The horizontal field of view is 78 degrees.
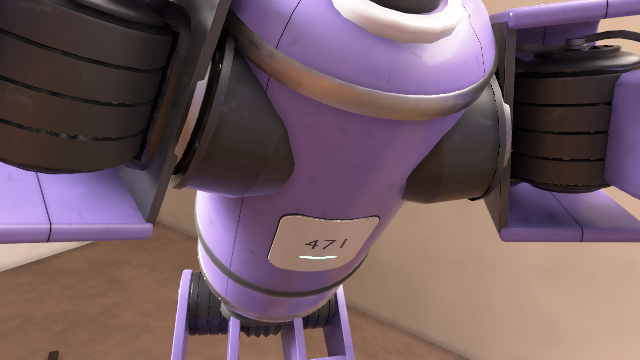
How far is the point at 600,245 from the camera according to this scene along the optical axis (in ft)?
4.457

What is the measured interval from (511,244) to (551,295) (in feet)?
0.742

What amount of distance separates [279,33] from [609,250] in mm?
1540

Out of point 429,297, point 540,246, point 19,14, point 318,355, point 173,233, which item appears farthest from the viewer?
point 173,233

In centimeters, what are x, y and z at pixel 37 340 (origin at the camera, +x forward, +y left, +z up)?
(145.9, 103.5, -58.8)

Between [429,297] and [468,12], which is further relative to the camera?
[429,297]

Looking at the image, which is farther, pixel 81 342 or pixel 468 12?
pixel 81 342

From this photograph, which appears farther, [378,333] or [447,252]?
[378,333]

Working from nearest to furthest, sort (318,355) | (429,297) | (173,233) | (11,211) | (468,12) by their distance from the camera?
(11,211), (468,12), (318,355), (429,297), (173,233)

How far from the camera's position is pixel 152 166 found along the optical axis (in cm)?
26.5

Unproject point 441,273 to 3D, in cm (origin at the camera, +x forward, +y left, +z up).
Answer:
(166.0, -50.7, -39.0)

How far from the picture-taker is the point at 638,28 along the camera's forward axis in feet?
3.954

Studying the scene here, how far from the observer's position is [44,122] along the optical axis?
0.646 feet

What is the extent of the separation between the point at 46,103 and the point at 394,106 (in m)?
0.181

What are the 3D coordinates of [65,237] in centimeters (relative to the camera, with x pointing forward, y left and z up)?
(23.3, 14.9, -3.4)

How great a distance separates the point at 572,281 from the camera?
4.664 feet

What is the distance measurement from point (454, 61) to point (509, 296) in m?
1.543

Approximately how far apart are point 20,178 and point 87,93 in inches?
3.85

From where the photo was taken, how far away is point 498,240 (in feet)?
4.993

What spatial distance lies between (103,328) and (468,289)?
1.460 metres

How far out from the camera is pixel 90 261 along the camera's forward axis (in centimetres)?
200.1

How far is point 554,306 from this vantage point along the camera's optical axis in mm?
1466

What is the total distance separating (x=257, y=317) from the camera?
0.514 meters
